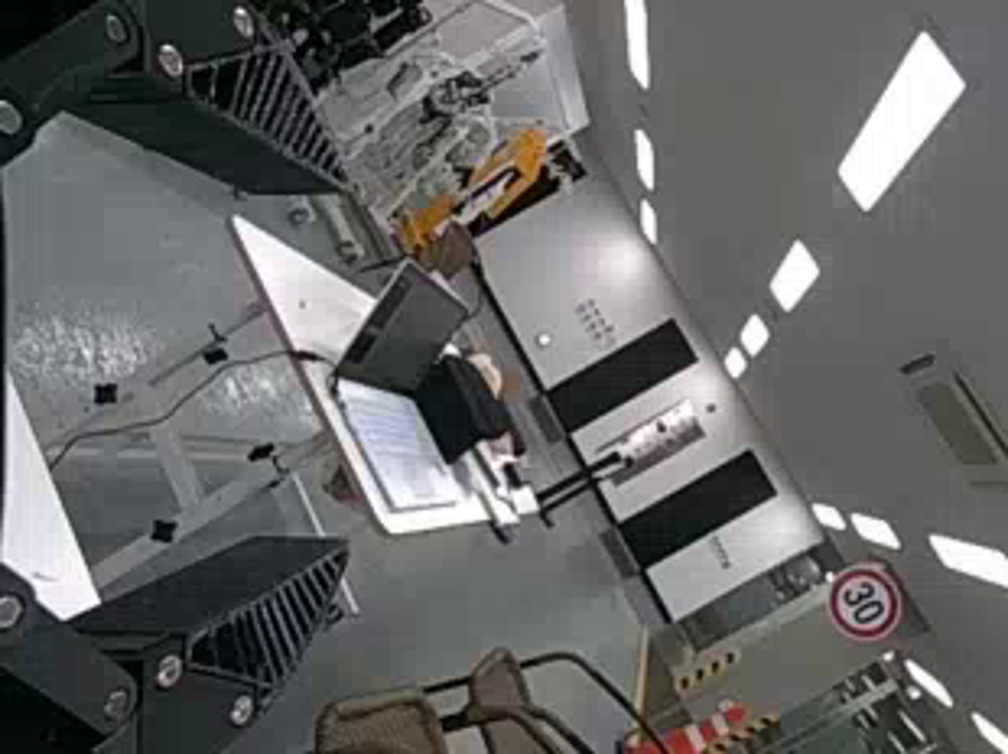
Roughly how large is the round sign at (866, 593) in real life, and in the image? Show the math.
True span: about 47.2 cm
Edge pixels: (866, 567), (866, 641)
Apparent span = 641 - 567 = 74 px
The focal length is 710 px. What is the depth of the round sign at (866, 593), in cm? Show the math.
Depth = focal length * true span / apparent span = 710 * 47.2 / 74 = 452.9 cm
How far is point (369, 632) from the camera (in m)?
2.365
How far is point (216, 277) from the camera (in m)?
2.750
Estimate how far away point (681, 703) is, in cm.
745.0
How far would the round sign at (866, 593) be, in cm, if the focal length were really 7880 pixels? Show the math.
Depth = focal length * true span / apparent span = 7880 * 47.2 / 74 = 5026.2 cm
